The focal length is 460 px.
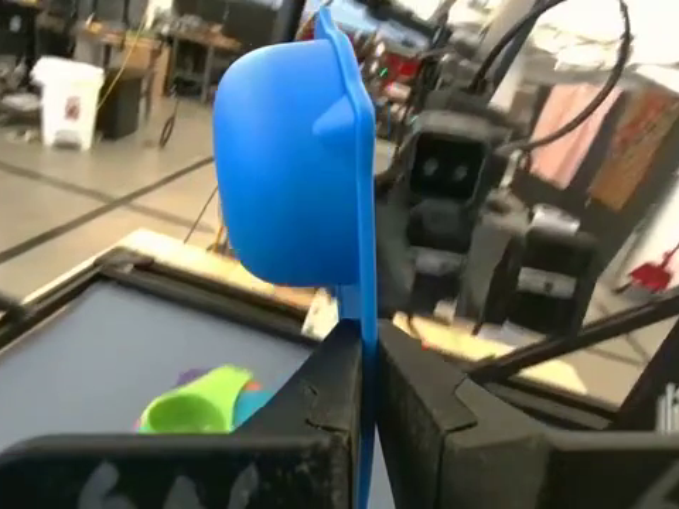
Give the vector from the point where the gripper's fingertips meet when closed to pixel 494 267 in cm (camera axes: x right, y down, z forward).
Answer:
(7.6, -1.3, 13.8)

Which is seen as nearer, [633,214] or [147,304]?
[147,304]

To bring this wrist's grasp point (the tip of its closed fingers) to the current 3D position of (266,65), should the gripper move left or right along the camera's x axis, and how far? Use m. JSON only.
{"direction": "left", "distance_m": 0.023}

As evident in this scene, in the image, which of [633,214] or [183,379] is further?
[633,214]

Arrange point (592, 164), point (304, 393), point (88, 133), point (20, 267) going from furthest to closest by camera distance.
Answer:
point (592, 164)
point (88, 133)
point (20, 267)
point (304, 393)

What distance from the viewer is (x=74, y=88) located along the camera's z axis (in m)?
3.305

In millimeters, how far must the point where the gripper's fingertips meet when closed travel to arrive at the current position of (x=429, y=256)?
176

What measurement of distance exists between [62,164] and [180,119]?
227.6 cm

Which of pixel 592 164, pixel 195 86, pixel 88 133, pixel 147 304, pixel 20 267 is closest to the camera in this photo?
pixel 147 304

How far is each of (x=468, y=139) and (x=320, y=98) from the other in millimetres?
194

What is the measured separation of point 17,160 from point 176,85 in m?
2.997

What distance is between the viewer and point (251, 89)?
10.1 centimetres

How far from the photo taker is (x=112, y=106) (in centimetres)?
380.1

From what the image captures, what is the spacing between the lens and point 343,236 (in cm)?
10.1

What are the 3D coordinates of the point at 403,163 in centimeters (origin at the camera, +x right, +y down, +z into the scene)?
(4.0, -5.7, 29.0)

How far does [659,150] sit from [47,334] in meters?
4.660

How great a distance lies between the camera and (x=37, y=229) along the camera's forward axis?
7.614ft

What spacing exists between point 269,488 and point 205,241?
2.865 m

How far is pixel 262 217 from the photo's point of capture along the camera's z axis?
0.103 metres

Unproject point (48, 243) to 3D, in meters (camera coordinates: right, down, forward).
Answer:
(-1.456, -0.053, 2.229)

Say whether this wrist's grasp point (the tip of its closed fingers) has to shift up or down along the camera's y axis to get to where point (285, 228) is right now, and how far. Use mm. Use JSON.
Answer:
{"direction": "up", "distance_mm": 26}

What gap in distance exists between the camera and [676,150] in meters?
3.813

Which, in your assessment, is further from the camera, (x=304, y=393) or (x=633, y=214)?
(x=633, y=214)

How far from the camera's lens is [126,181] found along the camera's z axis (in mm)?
3234

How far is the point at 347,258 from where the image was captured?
4.07 inches

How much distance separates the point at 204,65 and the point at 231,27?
0.564m

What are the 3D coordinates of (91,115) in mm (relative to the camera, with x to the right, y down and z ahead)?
(-1914, -1073, 3449)
